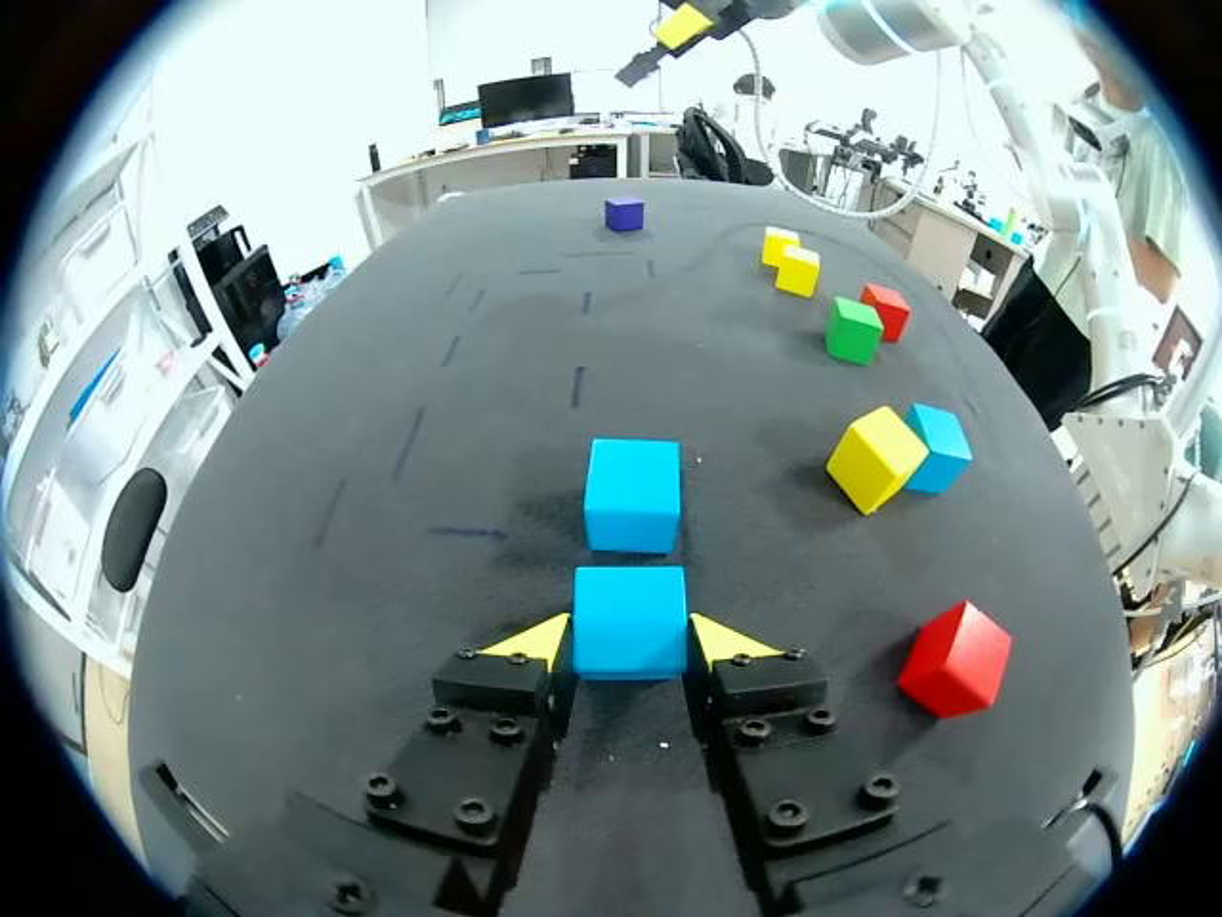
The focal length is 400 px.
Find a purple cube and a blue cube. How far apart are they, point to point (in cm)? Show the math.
Purple cube: pixel (621, 213), depth: about 33.9 cm
Blue cube: pixel (629, 621), depth: about 9.9 cm
Difference in the image plane: about 29.0 cm
Depth difference = 33.9 - 9.9 = 24.0 cm
Straight-line distance = sqrt(difference in the image plane^2 + depth difference^2) = sqrt(29.0^2 + 24.0^2) = 37.6 cm
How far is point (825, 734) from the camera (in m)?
0.055
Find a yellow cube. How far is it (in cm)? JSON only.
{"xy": [875, 461], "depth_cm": 14.1}
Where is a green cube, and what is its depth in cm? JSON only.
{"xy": [852, 331], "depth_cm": 20.9}
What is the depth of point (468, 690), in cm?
6.6
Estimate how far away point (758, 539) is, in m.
0.151
